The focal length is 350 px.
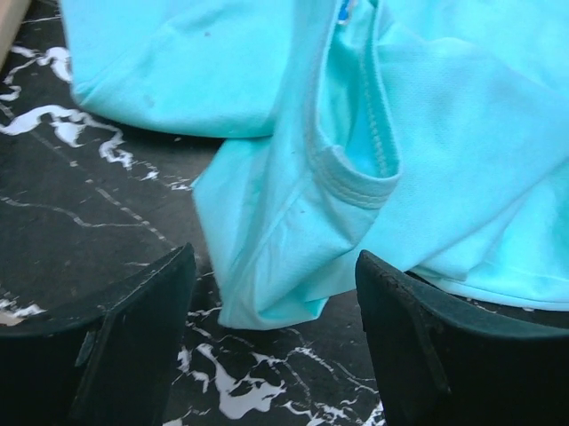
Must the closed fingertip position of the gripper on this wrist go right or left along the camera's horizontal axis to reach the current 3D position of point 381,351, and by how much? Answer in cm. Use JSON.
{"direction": "right", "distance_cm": 3.5}

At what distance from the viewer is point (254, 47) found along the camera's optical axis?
20.6 centimetres

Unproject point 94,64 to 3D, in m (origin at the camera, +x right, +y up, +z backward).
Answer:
(-0.118, 0.097, -0.221)

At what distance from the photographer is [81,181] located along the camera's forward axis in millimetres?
217

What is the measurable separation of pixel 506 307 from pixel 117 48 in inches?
12.08

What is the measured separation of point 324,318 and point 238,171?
10.5cm

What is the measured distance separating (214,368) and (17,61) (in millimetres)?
232

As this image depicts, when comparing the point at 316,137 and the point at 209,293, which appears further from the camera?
the point at 209,293

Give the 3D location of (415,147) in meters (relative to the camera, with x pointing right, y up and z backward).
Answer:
(0.071, 0.035, -0.179)

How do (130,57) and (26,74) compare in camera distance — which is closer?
(130,57)

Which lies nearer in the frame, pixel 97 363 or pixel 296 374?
pixel 97 363

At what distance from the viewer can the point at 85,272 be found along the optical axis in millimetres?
210

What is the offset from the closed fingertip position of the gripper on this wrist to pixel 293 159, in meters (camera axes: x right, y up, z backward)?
(0.009, 0.044, -0.005)

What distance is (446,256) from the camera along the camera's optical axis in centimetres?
18.9

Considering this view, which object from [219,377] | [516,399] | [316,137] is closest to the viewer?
[516,399]

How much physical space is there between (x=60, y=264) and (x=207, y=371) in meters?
0.110

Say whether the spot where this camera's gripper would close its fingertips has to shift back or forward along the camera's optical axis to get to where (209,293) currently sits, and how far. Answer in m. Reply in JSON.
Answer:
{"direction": "forward", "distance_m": 0.066}

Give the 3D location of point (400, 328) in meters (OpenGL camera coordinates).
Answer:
(0.033, -0.031, -0.094)

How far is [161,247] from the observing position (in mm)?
216

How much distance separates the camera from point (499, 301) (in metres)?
0.224

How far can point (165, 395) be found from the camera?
11.4 cm

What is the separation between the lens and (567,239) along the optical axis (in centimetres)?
22.6

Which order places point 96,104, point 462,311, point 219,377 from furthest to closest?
point 219,377 > point 96,104 > point 462,311

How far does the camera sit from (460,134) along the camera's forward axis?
0.592 ft

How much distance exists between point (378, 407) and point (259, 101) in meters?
0.200

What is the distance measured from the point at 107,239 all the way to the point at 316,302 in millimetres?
133

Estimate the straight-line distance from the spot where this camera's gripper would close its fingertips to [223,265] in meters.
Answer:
0.044
